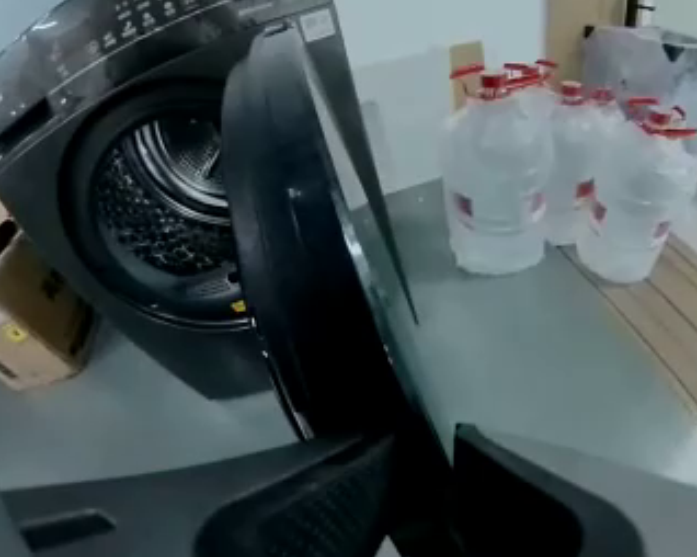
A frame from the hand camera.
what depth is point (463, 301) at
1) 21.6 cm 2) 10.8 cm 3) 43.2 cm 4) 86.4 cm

4)

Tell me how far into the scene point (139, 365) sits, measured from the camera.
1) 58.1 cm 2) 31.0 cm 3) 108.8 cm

3)

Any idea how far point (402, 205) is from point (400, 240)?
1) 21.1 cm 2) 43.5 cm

1)

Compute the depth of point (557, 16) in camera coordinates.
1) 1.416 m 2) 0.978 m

2)

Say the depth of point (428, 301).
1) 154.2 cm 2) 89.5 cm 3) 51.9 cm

2)

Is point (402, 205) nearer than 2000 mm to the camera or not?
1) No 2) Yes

2)

